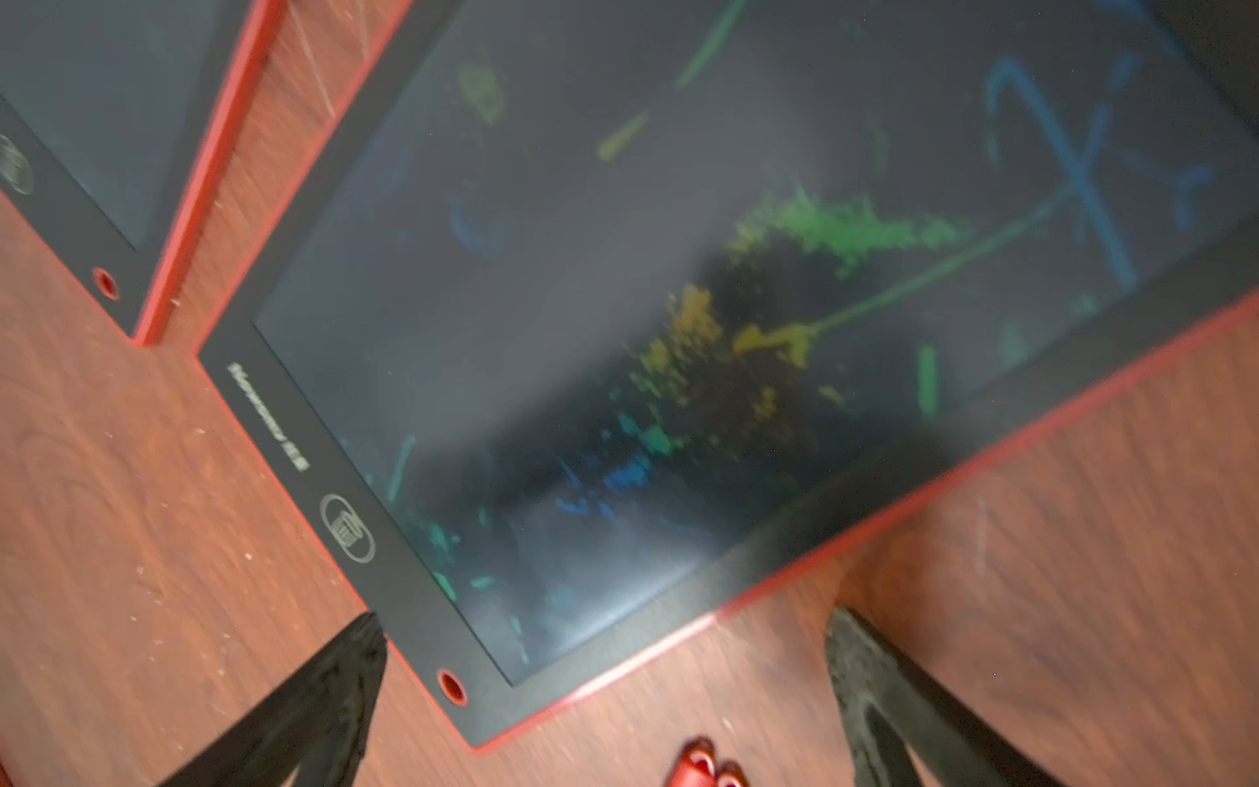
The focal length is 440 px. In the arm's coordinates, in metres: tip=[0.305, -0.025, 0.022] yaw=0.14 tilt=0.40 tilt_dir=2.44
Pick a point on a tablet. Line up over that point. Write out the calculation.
Tablet: at (675, 274)
Spot straight below the gripper: (626, 609)
Error right in the image ≈ 0.010 m
Error up in the image ≈ 0.072 m
Image right, in the arm's axes = (cos(yaw), sin(yaw)) = (cos(0.14), sin(0.14)) = (0.990, 0.140)
Image up, in the arm's axes = (-sin(yaw), cos(yaw)) = (-0.140, 0.990)
Move = error right × image right + error up × image up = 0.010 × (0.990, 0.140) + 0.072 × (-0.140, 0.990) = (0.000, 0.073) m
New position = tip + move = (0.305, -0.025) + (0.000, 0.073) = (0.305, 0.048) m
Length of the move = √(0.000² + 0.073²) = 0.073 m
Already lined up (within 0.02 m)? 0.073 ≥ 0.02, so no
